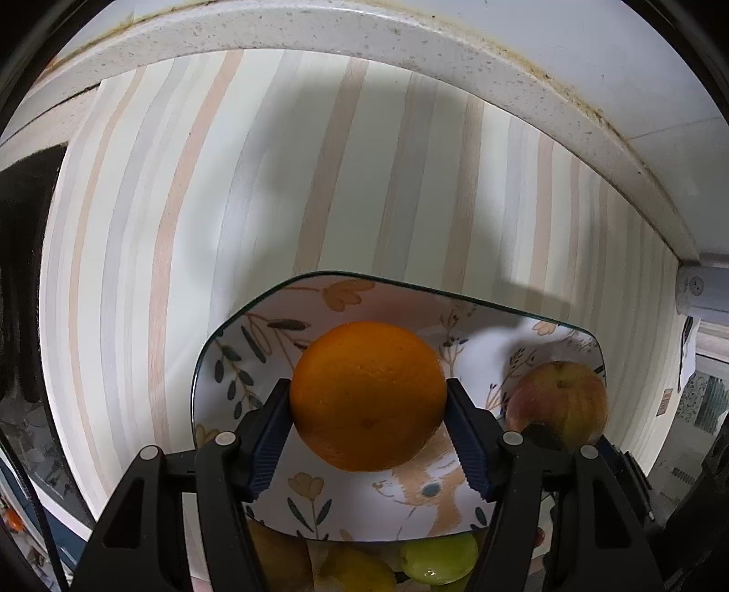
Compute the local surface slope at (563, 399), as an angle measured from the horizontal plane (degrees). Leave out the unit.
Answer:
63
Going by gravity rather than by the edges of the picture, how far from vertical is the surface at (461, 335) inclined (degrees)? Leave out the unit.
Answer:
58
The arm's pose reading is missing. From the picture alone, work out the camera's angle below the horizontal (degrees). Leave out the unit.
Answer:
80
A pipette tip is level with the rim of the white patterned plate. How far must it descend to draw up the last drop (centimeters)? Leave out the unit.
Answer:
2.1
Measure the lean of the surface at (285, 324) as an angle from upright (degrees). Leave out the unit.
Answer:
55
